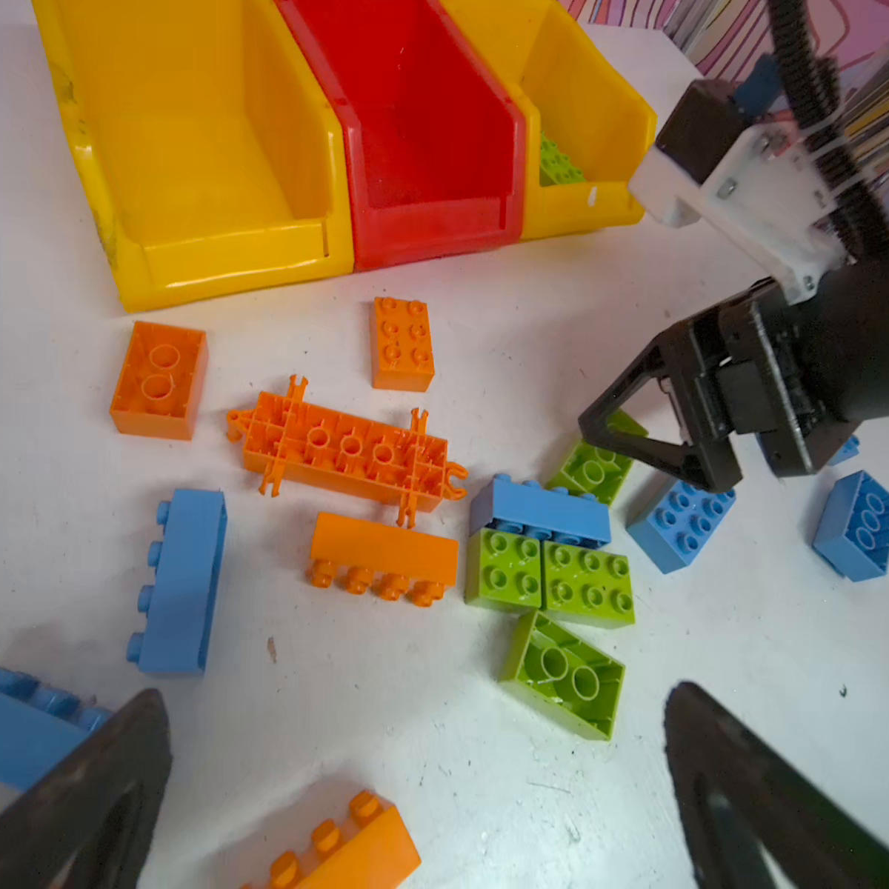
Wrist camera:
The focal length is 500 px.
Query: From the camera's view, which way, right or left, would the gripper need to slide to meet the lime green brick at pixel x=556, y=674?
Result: right
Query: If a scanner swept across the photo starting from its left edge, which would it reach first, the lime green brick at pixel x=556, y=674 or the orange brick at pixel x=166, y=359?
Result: the orange brick
